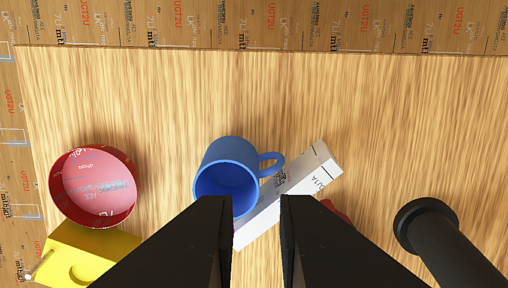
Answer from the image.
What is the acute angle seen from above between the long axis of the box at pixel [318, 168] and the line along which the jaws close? 41°
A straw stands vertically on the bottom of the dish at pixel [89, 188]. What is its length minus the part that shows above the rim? 2.8 cm
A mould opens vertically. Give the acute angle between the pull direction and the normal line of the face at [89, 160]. 0°
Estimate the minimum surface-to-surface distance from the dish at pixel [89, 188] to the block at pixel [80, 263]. 0.9 cm
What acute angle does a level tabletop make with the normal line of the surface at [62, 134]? 90°
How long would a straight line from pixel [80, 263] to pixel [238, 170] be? 24.8 cm
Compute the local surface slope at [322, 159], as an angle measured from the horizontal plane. 90°
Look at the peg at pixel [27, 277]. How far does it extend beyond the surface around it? 5.2 cm
